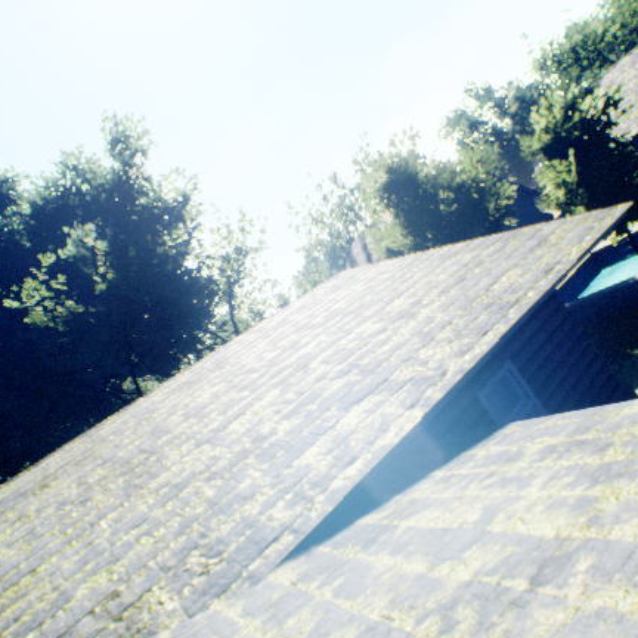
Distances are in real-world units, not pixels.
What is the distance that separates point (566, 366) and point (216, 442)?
19.9 feet

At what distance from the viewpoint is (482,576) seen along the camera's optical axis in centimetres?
206

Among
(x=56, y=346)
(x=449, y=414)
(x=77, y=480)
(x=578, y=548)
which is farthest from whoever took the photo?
(x=56, y=346)

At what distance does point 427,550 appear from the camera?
2.59 meters

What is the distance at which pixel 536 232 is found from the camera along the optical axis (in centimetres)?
851

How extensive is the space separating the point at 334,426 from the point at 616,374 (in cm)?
860

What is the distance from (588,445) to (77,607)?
4354 millimetres

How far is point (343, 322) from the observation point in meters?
8.71

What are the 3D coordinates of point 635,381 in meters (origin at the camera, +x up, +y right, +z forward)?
(-1.34, 6.70, 9.71)

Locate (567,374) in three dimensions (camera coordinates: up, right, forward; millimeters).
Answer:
(-985, 4361, 8091)

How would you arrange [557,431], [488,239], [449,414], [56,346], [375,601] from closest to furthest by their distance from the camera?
[375,601] < [557,431] < [449,414] < [488,239] < [56,346]

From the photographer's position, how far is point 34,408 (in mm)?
37900

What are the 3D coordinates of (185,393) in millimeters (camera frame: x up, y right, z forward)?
(-1445, -2536, 9046)

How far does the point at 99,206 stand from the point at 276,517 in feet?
160

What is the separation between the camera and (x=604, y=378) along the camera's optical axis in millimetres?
8508

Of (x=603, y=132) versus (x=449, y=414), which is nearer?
(x=449, y=414)

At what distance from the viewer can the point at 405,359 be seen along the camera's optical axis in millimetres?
5875

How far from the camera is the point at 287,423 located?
5697 mm

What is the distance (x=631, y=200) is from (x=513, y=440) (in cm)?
1157

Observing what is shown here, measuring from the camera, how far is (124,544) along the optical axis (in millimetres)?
4743

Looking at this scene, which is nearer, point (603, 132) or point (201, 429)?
point (201, 429)

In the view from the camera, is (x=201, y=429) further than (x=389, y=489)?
Yes

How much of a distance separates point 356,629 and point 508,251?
7298 millimetres
